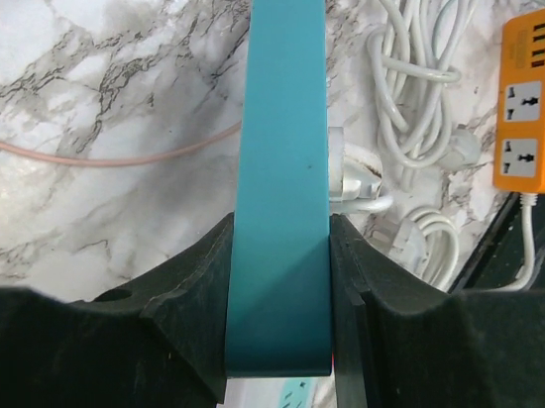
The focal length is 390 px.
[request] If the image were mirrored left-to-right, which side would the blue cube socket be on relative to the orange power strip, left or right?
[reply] right
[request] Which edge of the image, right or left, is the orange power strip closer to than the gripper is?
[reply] right
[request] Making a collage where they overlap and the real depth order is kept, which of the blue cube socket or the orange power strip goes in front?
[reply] the blue cube socket
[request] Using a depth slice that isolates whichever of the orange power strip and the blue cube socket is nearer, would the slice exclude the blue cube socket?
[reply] no
